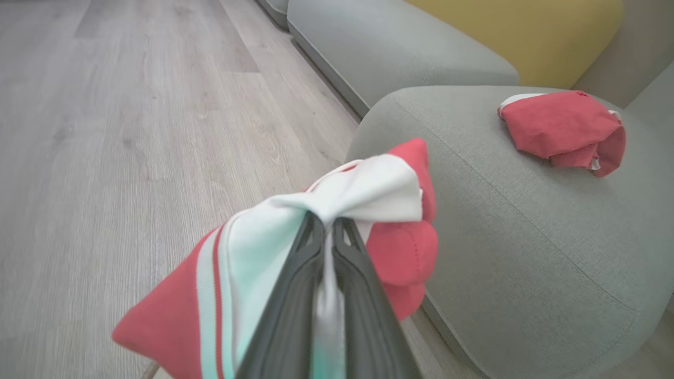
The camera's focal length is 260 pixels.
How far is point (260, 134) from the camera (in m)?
0.869
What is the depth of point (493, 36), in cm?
108.8
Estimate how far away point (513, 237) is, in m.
0.347
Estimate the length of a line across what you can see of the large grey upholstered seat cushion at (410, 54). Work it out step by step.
Actual size ~ 83.3 cm
Endpoints: (309, 54), (497, 54)
Size in pixels = 497 - 309 = 188 px
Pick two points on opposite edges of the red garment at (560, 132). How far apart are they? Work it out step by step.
Actual size ~ 11.3 cm
Endpoints: (553, 164), (571, 91)
Size in pixels = sqrt((571 - 553)**2 + (164 - 91)**2) = 75 px
